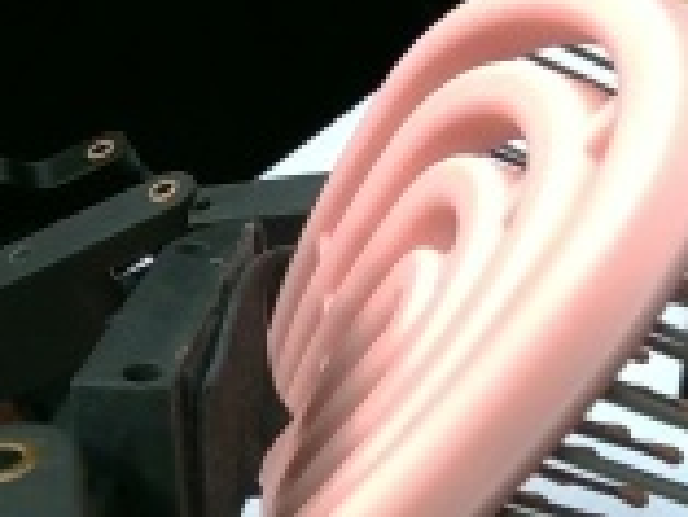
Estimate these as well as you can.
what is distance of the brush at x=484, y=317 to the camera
Approximately 67 mm.

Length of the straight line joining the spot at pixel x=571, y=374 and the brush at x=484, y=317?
Around 9 mm.

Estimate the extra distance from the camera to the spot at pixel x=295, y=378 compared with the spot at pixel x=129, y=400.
The spot at pixel x=295, y=378 sits 47 mm further back.

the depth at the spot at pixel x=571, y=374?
Roughly 60 mm from the viewpoint.

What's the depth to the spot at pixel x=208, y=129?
Roughly 1302 mm from the viewpoint.

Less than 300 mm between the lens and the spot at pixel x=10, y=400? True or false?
True

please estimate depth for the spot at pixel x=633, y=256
Around 59 mm.

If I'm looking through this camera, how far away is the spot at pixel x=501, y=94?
Maybe 88 mm.

